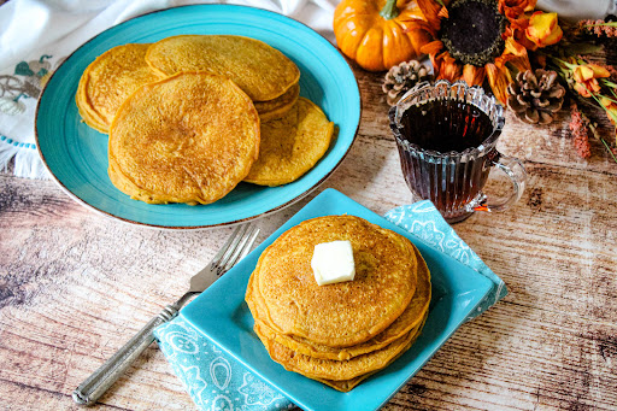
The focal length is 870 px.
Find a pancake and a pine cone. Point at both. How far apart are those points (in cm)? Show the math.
Pancake: pixel (364, 347), depth: about 55.9 cm
Pine cone: pixel (535, 95), depth: about 76.1 cm
Difference across the image: about 24.9 cm
Depth difference = 76.1 - 55.9 = 20.2 cm
Distance = sqrt(difference across the image^2 + depth difference^2) = sqrt(24.9^2 + 20.2^2) = 32.1 cm
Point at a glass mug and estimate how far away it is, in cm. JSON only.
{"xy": [452, 147], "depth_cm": 68.5}
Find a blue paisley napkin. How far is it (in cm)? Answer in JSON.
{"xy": [251, 389], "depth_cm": 58.6}
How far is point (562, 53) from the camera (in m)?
0.805
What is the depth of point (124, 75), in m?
0.756
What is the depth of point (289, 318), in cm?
56.4
